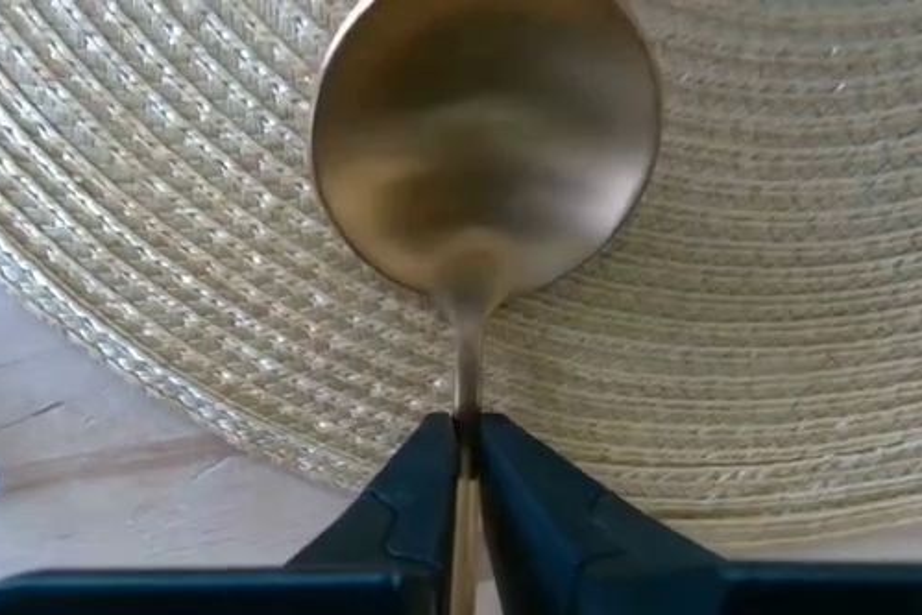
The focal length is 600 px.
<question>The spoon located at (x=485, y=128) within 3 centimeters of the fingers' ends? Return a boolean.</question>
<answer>false</answer>
